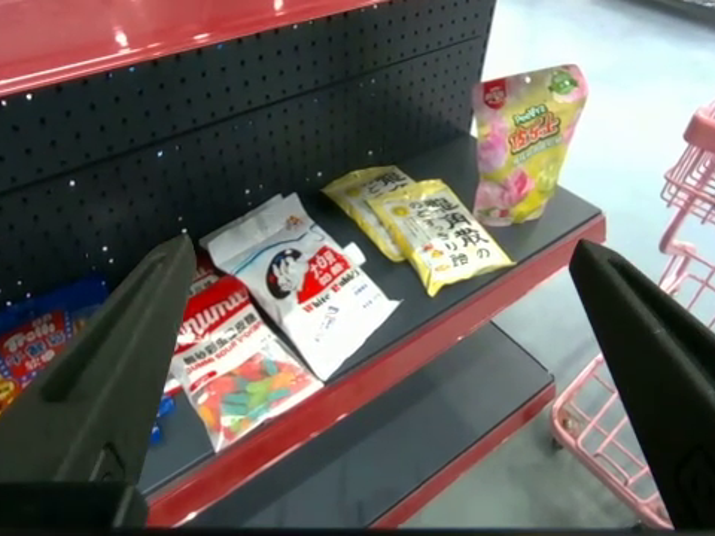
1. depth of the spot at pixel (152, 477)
43.9 cm.
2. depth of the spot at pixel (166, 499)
43.6 cm.
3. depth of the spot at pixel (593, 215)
71.1 cm.
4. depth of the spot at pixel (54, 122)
47.7 cm.
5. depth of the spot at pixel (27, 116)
46.0 cm.
